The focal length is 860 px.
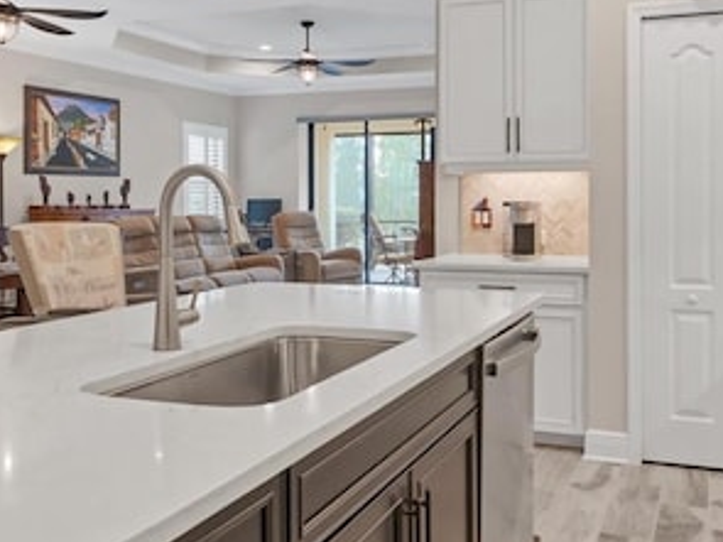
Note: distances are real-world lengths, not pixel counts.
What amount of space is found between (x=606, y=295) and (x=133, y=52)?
642 cm

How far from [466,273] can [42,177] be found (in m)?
5.72

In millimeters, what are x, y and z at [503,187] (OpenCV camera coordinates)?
(820, -481, 4880)

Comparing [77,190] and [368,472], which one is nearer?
[368,472]

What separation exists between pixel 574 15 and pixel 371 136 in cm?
710

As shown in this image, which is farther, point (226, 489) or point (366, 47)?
point (366, 47)

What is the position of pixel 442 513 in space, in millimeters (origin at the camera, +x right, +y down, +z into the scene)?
(179, 524, 1894)

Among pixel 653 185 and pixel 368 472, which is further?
pixel 653 185

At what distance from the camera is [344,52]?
968 cm

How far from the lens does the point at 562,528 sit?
3.26m

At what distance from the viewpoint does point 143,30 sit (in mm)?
8619

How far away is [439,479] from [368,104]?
31.6 ft

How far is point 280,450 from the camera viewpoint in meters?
1.12

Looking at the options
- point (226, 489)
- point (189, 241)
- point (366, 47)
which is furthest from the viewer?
point (366, 47)

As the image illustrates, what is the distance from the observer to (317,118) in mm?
11282

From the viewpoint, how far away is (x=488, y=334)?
6.99 ft

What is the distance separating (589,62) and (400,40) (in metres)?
5.13

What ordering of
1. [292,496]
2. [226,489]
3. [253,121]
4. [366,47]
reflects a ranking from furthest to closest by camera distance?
[253,121]
[366,47]
[292,496]
[226,489]

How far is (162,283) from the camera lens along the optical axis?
1817 millimetres

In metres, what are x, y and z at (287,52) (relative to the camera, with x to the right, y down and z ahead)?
(-0.81, -2.47, 9.71)

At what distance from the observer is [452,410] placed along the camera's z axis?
6.41 feet

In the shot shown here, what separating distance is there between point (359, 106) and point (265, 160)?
148 cm

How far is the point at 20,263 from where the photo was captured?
300cm
